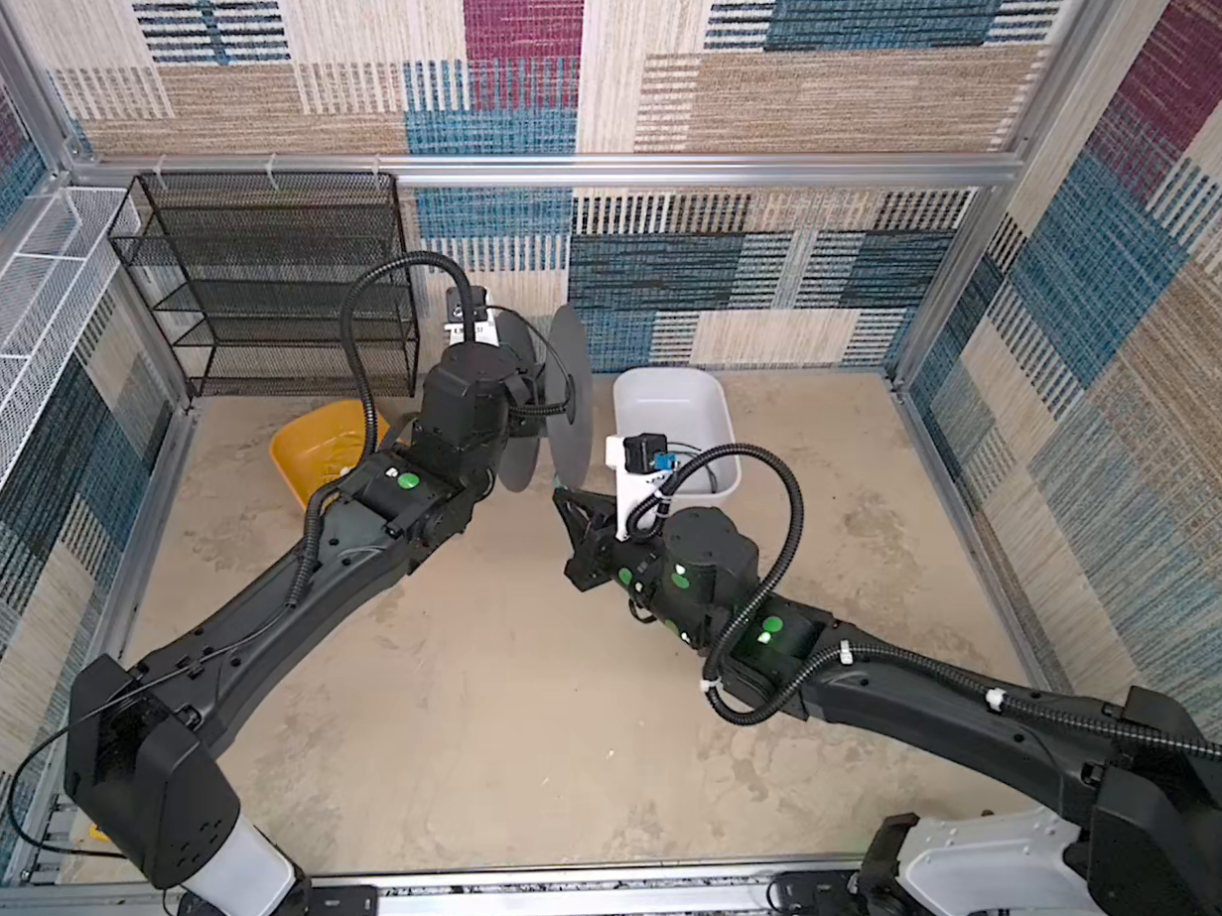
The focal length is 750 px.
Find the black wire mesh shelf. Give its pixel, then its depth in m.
(257, 285), 1.124 m
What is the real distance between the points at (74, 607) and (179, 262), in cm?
48.2
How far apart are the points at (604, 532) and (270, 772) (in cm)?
49.1
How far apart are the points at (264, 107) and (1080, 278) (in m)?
0.997
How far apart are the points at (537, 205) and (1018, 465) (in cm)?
73.8
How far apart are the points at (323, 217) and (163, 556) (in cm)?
51.5
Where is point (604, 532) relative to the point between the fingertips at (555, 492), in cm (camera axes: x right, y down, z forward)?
3.7, 2.9, -9.7
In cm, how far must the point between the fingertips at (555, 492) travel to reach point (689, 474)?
15.5
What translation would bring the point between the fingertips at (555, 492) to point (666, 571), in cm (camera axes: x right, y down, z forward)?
7.8, 5.3, -15.9
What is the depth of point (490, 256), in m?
1.107
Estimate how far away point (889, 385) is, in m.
1.255
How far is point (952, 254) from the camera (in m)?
1.101
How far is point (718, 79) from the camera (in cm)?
91.3
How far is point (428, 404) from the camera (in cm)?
56.0
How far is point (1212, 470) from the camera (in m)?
0.721
